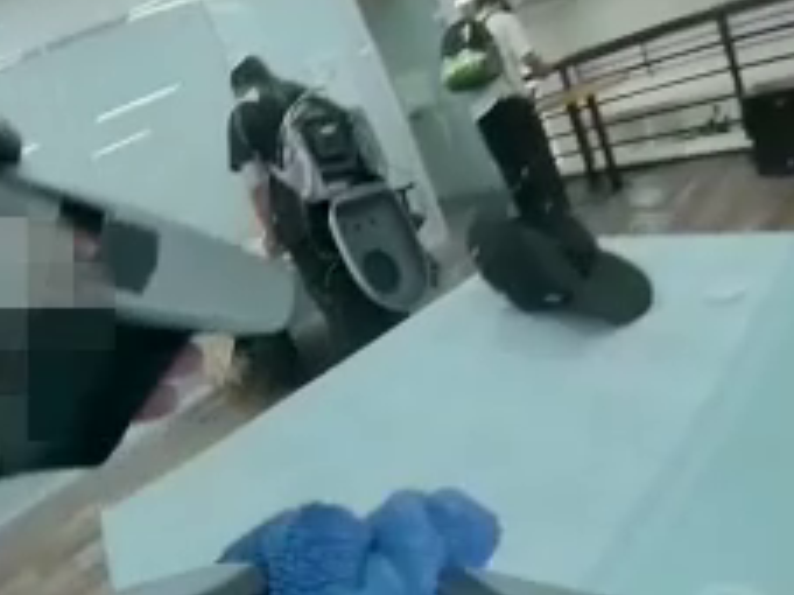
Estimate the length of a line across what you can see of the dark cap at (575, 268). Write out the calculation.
Actual size ~ 20.2 cm
Opposite edges: (474, 252), (650, 281)
Size in the image = sqrt((650 - 474)**2 + (281 - 252)**2) = 178 px
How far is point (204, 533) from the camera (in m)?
0.483
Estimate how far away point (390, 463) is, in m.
0.476
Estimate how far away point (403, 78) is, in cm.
405.0
